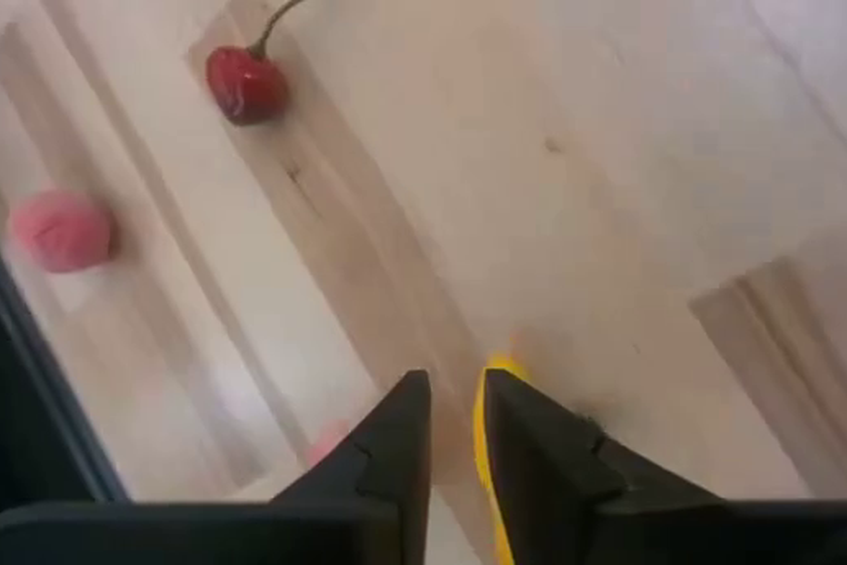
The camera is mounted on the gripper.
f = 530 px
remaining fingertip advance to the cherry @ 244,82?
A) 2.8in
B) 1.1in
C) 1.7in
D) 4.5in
A)
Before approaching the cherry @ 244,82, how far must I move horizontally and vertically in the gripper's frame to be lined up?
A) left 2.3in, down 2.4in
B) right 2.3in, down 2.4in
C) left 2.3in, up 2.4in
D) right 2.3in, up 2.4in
C)
